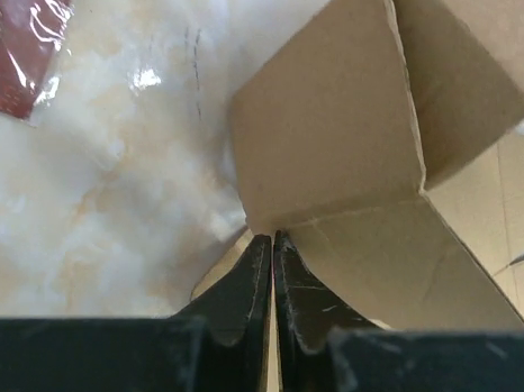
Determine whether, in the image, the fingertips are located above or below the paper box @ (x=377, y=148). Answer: below
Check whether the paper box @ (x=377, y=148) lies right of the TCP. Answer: yes
